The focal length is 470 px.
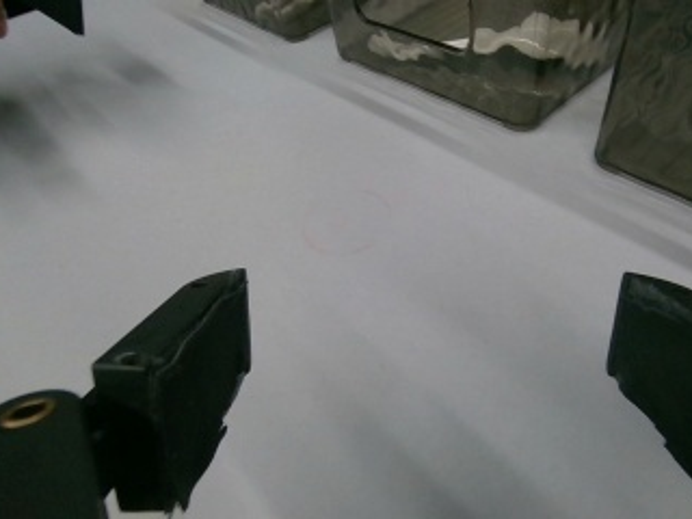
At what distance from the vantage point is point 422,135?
23.8 cm

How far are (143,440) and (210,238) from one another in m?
0.160

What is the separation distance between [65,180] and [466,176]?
0.220m

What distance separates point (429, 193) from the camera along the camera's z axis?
20.9 centimetres

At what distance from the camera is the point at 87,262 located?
223mm

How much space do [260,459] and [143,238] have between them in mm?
127

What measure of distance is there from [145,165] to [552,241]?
0.708 ft

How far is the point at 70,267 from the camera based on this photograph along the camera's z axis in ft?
0.735

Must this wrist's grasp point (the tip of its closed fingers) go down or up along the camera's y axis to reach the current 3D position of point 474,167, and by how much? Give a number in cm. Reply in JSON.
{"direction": "up", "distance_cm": 4.9}

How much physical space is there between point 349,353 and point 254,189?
10.8 centimetres

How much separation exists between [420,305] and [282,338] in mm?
52

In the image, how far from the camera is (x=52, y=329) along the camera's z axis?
0.200 meters

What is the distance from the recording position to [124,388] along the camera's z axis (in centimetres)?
6.3

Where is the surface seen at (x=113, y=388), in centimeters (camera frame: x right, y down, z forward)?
(-3.0, 1.7, 6.4)

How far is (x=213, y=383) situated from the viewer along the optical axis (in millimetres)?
78

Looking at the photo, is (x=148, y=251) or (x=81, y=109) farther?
(x=81, y=109)

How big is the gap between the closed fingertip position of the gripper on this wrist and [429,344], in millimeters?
55

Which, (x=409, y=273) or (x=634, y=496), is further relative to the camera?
(x=409, y=273)

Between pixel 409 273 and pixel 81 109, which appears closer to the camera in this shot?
pixel 409 273

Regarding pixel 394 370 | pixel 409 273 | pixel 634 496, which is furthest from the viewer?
pixel 409 273

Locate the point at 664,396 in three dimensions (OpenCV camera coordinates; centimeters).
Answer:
(5.5, 2.4, 7.6)

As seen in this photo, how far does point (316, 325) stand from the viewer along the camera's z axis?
0.175m

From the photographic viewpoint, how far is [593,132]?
0.214m

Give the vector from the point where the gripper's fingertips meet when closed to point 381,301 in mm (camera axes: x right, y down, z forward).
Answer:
(-4, 9, 65)

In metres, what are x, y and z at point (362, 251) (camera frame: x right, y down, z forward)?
(0.007, -0.003, 0.194)

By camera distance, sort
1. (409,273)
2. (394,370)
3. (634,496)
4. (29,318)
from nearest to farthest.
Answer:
(634,496) < (394,370) < (409,273) < (29,318)

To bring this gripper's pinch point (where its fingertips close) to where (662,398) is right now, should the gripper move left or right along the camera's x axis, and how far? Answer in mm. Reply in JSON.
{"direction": "right", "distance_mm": 37}
